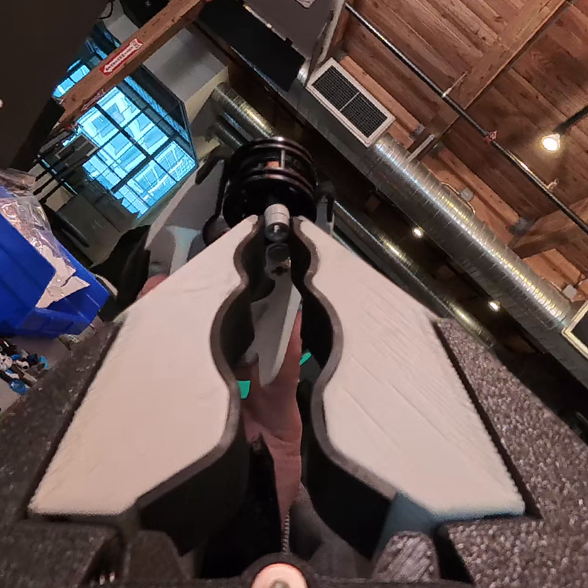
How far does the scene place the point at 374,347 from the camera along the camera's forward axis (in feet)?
0.294

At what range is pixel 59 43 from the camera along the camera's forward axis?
58.3cm

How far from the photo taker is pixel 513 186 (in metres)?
4.328

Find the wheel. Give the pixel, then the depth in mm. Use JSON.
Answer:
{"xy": [267, 170], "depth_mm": 156}

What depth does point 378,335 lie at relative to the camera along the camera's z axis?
9.2 cm

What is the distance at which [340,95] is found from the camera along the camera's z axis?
12.428 ft

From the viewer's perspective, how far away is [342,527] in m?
0.078

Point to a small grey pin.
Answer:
[276,217]
